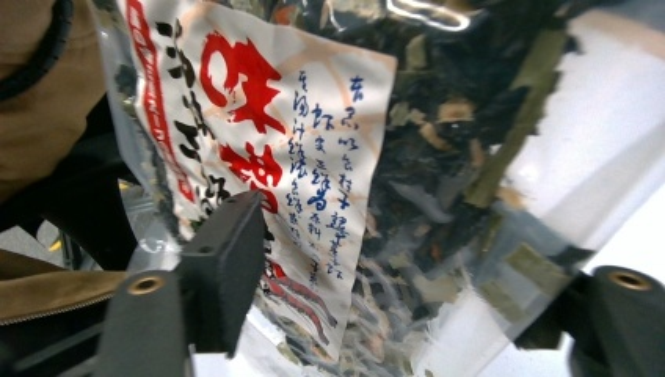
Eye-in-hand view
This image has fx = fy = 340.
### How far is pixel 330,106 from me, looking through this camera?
about 3.5 in

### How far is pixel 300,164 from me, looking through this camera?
about 3.6 in

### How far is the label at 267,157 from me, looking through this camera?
about 4.7 in

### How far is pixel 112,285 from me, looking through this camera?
about 14.1 in

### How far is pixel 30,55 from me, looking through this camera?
about 9.6 in

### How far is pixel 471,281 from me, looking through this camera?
about 3.1 in

